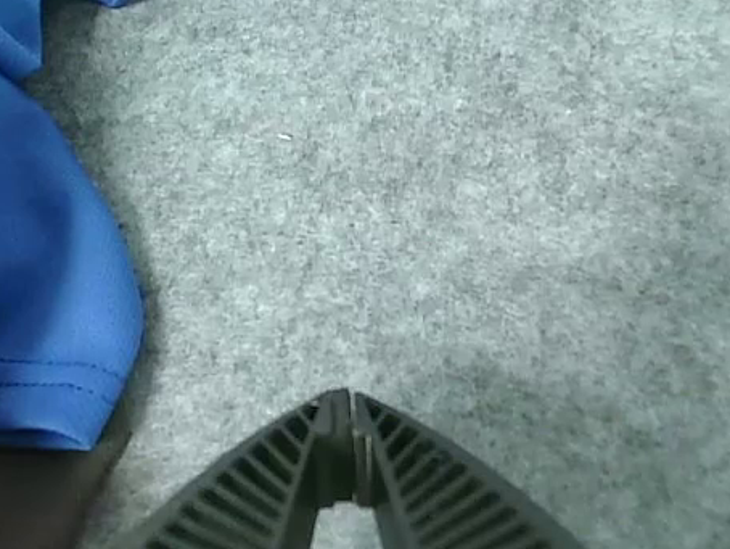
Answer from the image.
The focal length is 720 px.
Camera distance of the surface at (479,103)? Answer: 18.9 centimeters
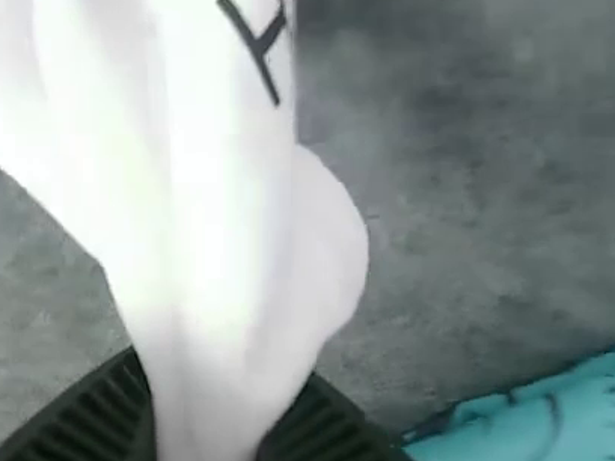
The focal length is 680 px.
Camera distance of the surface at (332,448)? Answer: 10.0 centimeters
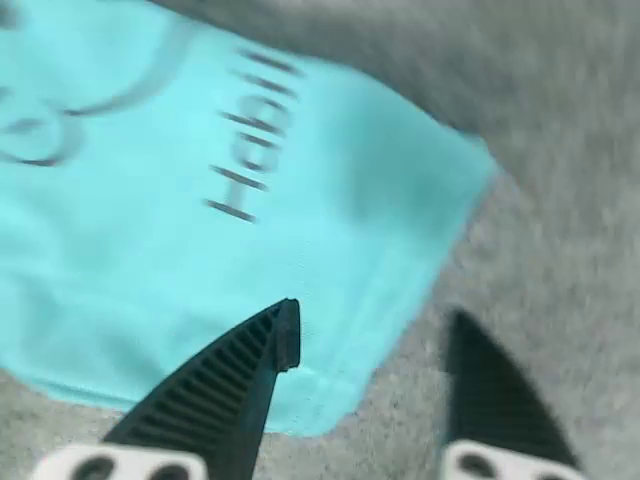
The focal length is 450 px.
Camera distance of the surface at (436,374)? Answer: 21.2 centimeters
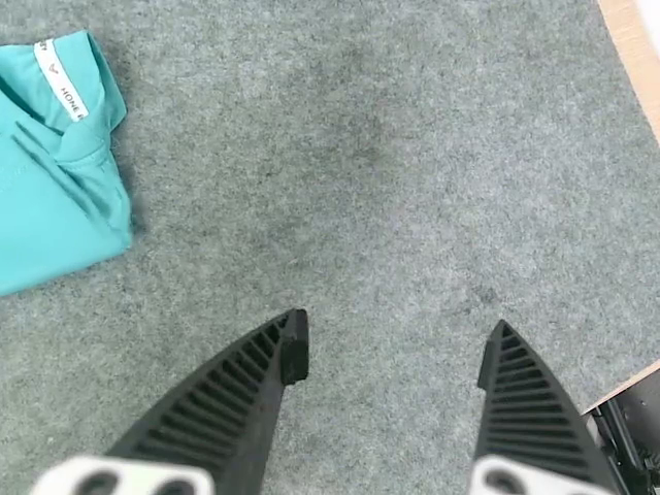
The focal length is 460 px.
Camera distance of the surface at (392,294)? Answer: 31.1 centimeters
